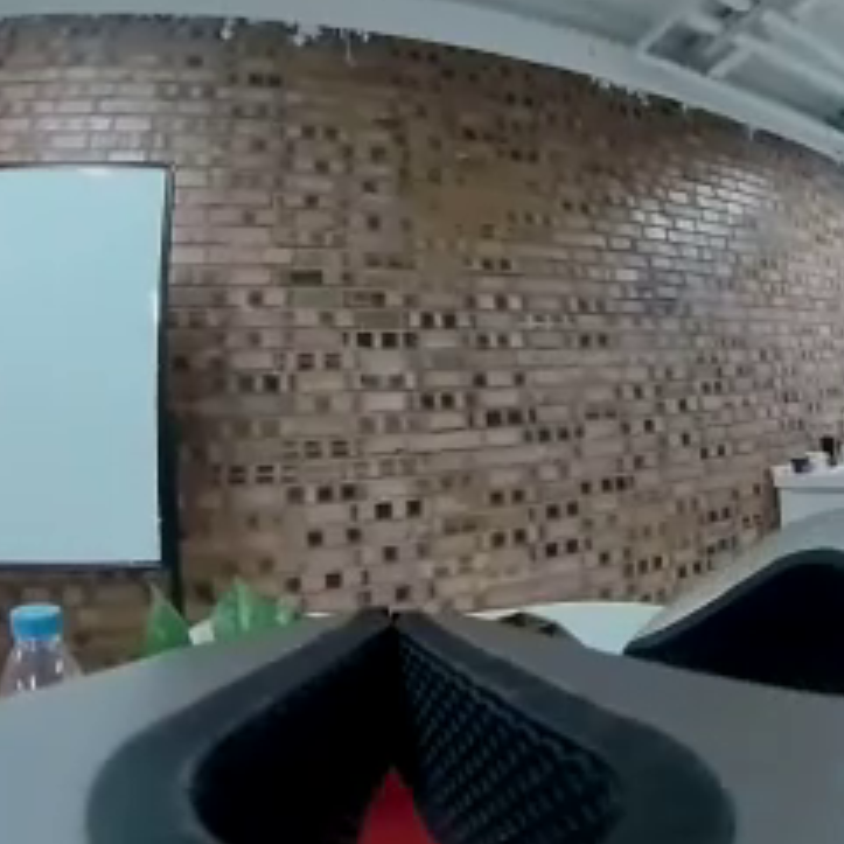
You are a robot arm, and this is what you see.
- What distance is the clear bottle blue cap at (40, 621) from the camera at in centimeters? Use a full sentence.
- Seen from the camera, the clear bottle blue cap at (40, 621) lies at a depth of 27.1cm.
